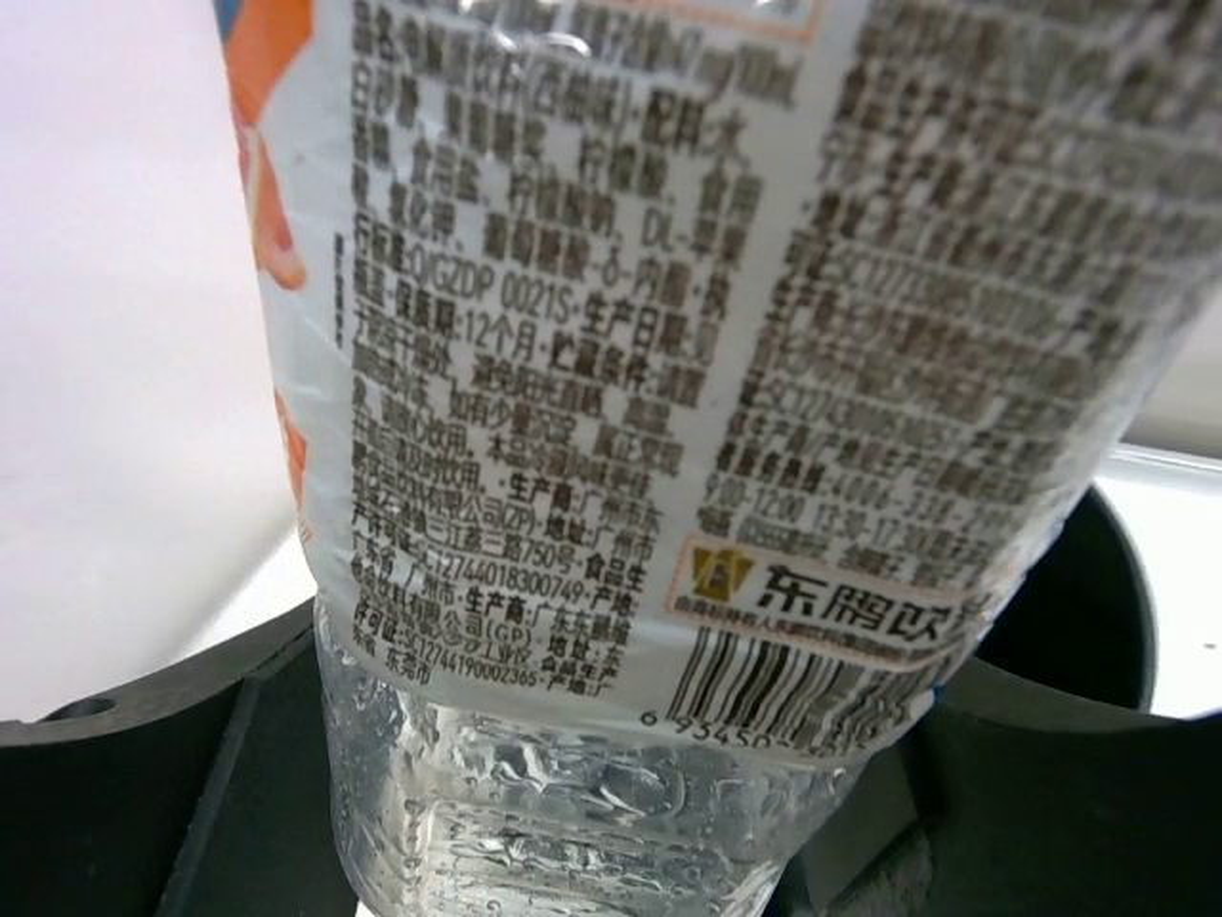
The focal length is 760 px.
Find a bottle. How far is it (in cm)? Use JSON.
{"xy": [715, 335], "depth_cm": 5.2}
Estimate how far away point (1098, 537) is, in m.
0.237
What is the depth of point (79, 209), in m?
0.577
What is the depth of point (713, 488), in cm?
5.8
